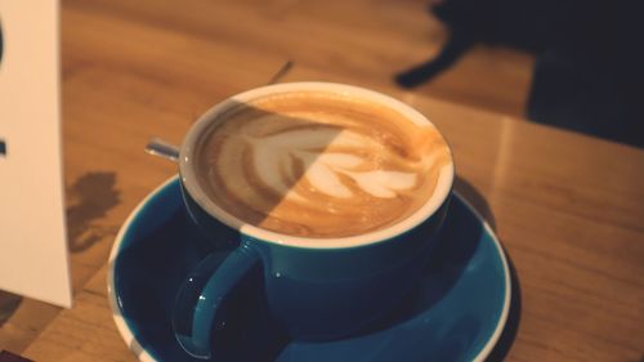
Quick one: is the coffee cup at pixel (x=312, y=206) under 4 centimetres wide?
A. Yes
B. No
B. No

